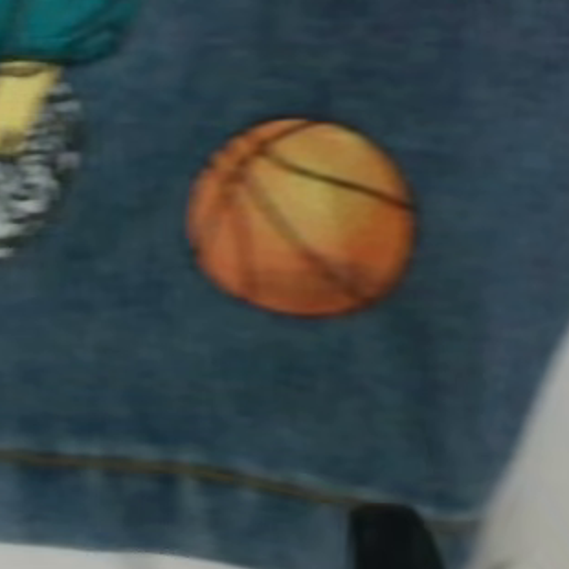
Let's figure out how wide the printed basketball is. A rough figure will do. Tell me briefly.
The real width of the printed basketball is roughly 0.03 m.
